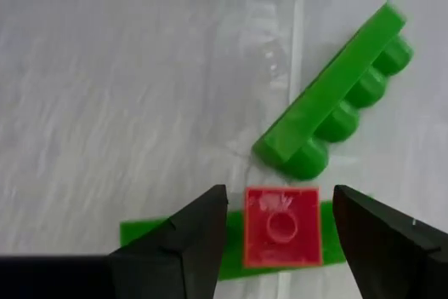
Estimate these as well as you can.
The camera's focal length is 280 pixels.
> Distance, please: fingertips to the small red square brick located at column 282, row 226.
1.2 centimeters
